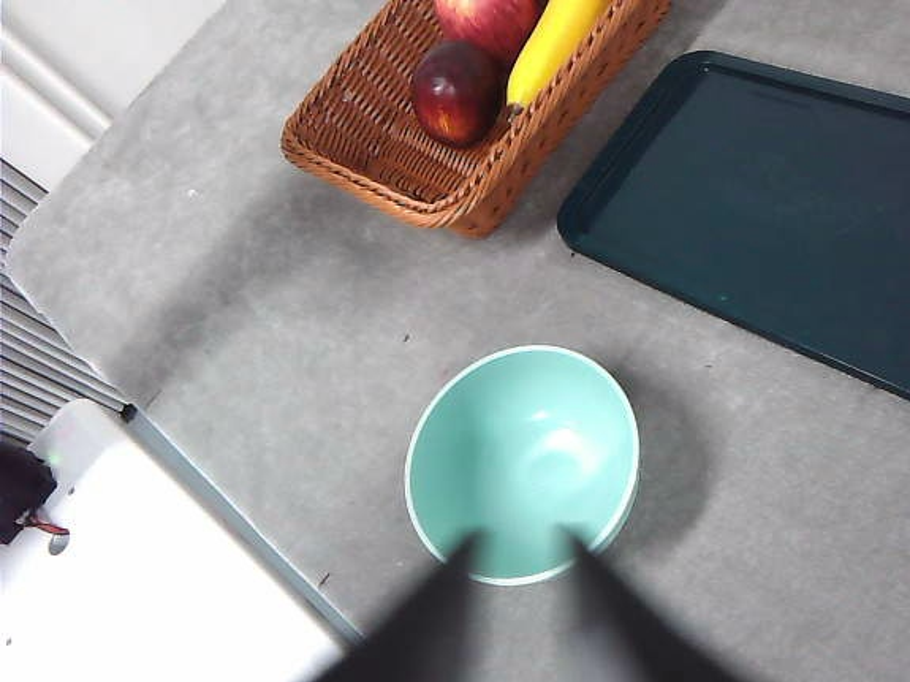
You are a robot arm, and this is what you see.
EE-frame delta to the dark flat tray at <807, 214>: Right: 16.1 cm / up: 1.2 cm / forward: 30.1 cm
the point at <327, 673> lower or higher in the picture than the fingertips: Lower
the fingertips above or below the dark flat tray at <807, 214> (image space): Below
